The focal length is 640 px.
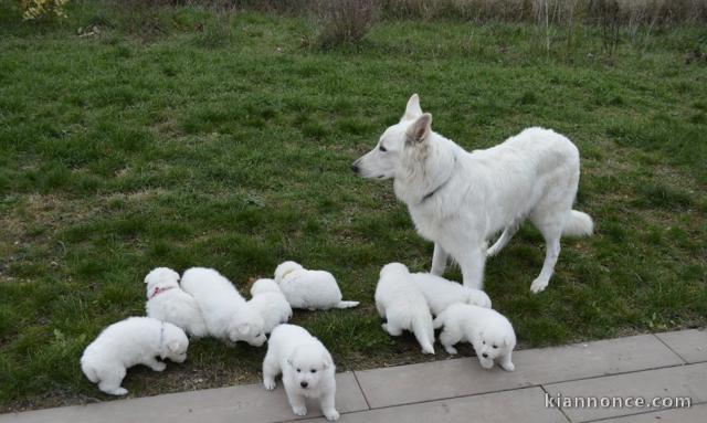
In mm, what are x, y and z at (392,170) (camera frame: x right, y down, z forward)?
(307, -320, 4984)

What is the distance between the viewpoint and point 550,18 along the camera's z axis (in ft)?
42.9

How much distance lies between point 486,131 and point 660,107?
3.19 m

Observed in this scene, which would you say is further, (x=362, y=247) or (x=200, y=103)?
(x=200, y=103)

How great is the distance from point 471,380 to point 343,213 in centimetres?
257

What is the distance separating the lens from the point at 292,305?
4.90 m

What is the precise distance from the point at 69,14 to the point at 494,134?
26.8ft

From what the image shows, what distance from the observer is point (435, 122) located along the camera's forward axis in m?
8.38

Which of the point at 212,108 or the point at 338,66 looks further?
the point at 338,66

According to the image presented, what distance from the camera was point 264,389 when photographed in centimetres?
412

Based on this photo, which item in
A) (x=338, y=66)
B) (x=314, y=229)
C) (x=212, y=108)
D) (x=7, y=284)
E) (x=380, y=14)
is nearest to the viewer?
(x=7, y=284)

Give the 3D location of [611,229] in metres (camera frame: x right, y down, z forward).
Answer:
(2.58, 0.18, 6.36)

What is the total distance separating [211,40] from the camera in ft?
35.6

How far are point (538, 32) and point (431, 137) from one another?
27.8 feet

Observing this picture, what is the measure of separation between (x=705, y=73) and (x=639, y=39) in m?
1.77

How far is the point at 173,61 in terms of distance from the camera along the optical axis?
32.1 ft

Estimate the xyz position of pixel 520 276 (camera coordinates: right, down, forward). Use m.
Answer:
(1.49, 0.58, 5.66)

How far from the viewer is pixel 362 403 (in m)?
4.03

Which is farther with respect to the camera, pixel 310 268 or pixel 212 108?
pixel 212 108

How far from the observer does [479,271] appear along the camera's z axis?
4941 mm

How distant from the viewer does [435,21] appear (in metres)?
13.0

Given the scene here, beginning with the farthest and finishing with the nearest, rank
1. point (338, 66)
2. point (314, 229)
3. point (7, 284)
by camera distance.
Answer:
point (338, 66) → point (314, 229) → point (7, 284)

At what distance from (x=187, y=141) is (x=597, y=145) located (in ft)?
16.9
